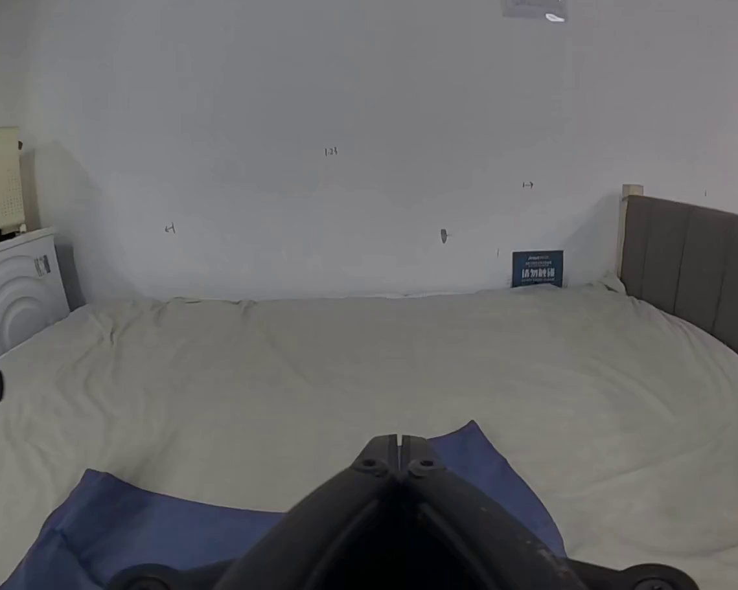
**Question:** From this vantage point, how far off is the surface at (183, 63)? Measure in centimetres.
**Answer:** 103.3 centimetres

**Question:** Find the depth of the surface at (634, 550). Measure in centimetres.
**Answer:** 25.9 centimetres

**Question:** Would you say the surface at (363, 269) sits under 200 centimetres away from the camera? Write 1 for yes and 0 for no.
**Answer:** 1

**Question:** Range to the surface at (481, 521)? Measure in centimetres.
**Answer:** 6.4 centimetres

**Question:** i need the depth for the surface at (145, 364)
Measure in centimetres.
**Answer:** 76.6 centimetres

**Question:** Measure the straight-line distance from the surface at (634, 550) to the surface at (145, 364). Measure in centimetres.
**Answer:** 95.6 centimetres

